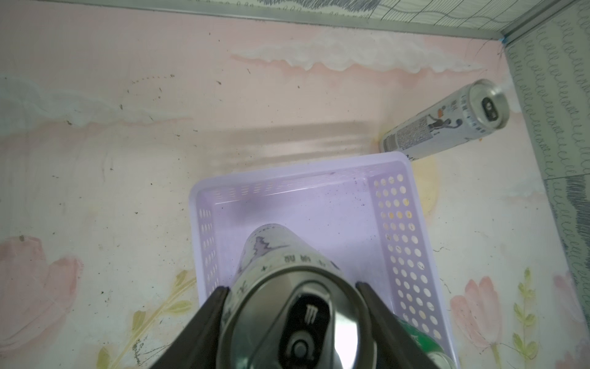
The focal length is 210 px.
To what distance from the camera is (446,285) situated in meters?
0.34

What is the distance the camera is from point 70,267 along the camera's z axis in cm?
22.9

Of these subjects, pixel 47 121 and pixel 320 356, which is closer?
pixel 320 356

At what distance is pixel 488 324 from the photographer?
0.34 metres

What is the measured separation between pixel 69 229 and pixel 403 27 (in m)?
0.63

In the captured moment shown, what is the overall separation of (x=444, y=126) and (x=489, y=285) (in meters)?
0.31

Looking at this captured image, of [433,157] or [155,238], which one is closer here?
[155,238]

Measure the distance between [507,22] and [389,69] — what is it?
0.38m

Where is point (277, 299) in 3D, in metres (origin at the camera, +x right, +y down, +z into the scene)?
(-0.005, 0.037, 0.069)

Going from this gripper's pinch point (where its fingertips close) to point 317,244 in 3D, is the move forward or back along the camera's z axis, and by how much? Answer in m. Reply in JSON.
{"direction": "forward", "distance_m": 0.201}

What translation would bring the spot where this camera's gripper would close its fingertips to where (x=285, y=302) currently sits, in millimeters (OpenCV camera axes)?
(-2, -12, -26)

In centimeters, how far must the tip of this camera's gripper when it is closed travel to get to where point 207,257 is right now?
14.4

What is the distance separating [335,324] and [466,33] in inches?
26.32

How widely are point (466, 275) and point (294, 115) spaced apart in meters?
0.38

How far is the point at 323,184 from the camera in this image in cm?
31.1

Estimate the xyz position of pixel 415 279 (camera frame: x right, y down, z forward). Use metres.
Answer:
(0.159, 0.119, 0.264)

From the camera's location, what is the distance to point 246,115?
30.5cm

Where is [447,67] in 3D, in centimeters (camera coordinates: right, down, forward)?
(32.0, -21.6, 42.3)

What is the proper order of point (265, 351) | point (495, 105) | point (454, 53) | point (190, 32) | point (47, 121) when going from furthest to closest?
point (454, 53) → point (190, 32) → point (47, 121) → point (495, 105) → point (265, 351)

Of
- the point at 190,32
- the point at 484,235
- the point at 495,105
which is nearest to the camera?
the point at 495,105

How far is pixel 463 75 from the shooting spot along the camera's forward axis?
431 mm

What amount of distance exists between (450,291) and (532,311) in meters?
0.18

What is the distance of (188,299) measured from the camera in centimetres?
25.0

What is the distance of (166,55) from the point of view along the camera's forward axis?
0.958ft

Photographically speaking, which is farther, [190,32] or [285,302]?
[190,32]

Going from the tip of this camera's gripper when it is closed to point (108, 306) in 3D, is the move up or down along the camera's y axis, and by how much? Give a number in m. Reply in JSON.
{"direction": "down", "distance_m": 0.082}

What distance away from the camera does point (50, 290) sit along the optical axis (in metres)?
0.22
